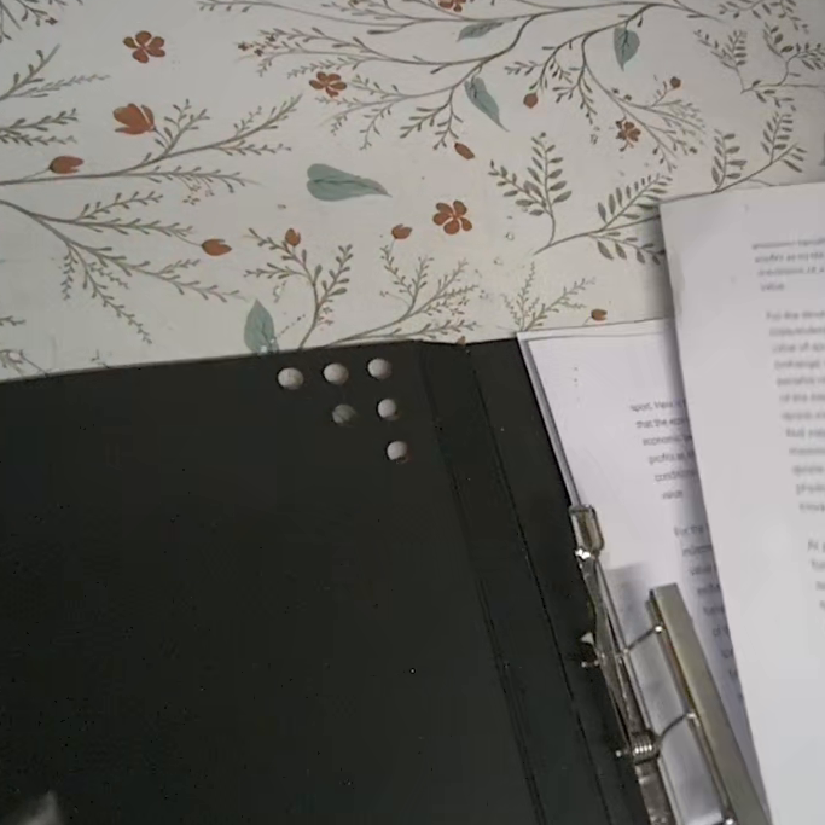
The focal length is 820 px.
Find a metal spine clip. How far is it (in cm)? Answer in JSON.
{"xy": [603, 642], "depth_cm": 23.9}
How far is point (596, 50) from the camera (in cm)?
40.6
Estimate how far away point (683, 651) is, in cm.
22.9
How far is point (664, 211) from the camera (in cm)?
35.5
